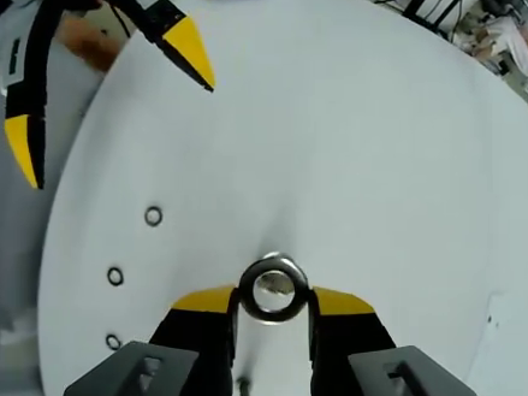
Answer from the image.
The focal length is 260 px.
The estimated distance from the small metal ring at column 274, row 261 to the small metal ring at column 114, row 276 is 169 mm.
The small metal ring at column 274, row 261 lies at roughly 128 mm from the camera.
